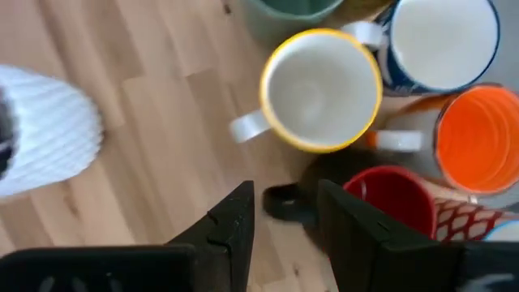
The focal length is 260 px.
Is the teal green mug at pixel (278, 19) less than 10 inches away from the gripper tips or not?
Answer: yes
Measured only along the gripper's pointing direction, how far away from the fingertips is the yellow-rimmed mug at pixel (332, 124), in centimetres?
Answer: 10.0
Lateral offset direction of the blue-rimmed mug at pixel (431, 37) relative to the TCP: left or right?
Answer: right
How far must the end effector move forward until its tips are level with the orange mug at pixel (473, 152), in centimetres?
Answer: 10.1
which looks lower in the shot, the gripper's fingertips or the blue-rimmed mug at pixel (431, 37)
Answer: the gripper's fingertips
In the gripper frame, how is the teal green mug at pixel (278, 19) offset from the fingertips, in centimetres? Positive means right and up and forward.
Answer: -0.1, 7.5, 11.2
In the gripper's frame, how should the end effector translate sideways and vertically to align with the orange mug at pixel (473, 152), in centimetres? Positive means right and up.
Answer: 15.9, -2.4
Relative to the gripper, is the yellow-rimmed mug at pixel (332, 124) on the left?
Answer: no
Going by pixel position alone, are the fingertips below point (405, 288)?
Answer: no
